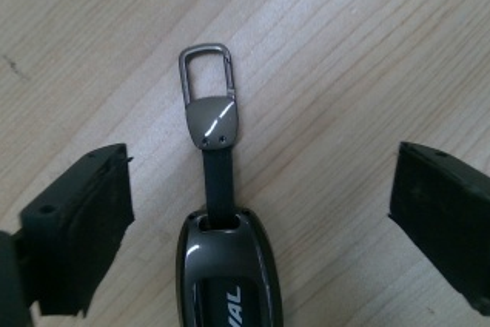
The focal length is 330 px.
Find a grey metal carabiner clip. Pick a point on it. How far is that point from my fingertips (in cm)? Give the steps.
Where the fingertips would meet: pixel (255, 161), depth: about 11.2 cm
Grey metal carabiner clip: pixel (211, 114), depth: about 12.9 cm
Forward = object depth - fingertip depth = 12.9 - 11.2 = 1.7 cm
Right of the fingertips: about -1.5 cm
Down from the fingertips: about -1.7 cm
Distance = sqrt(forward^2 + right^2 + down^2) = sqrt(1.7^2 + (-1.5)^2 + (-1.7)^2) = 2.8 cm
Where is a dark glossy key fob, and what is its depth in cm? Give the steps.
Pixel: (228, 284)
Edges: (177, 267), (275, 267)
Span in pixels = 275 - 177 = 98 px
Real span: about 3.8 cm
Distance = focal length * real span / span in pixels = 330 * 3.8 / 98 = 12.8 cm
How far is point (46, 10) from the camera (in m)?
0.14
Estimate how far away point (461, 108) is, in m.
0.13
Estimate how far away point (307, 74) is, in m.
0.14
